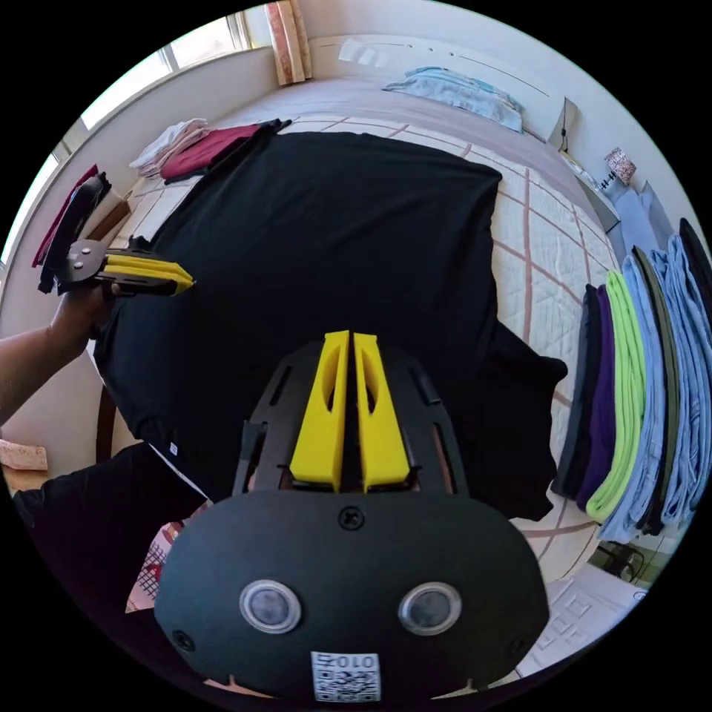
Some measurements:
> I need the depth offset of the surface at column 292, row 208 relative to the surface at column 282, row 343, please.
~40 mm
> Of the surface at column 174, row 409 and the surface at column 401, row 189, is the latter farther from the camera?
Yep
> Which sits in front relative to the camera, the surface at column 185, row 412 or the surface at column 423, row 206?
The surface at column 185, row 412
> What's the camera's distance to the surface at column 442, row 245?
~258 mm
